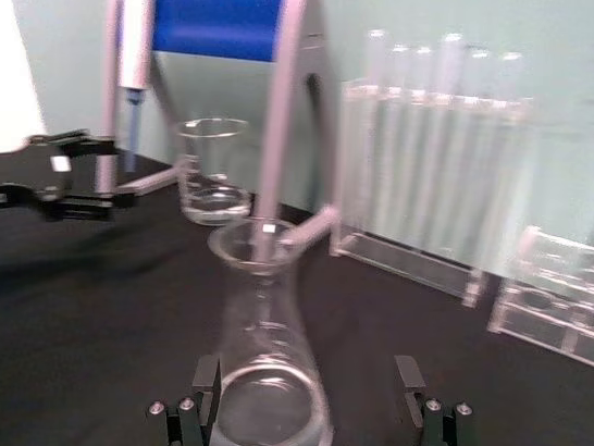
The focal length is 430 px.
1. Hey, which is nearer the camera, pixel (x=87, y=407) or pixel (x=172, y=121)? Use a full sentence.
Weighing pixel (x=87, y=407) against pixel (x=172, y=121) for camera distance, the nearer is pixel (x=87, y=407).
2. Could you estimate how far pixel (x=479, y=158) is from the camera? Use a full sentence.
The scene depth at pixel (x=479, y=158) is 41.8 cm.
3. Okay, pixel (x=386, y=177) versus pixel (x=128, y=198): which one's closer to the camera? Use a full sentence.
Pixel (x=386, y=177) and pixel (x=128, y=198) differ in depth, and the closer of them is pixel (x=128, y=198).
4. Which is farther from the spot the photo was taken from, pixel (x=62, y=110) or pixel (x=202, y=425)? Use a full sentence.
Depth comparison of pixel (x=62, y=110) and pixel (x=202, y=425): the farther is pixel (x=62, y=110).
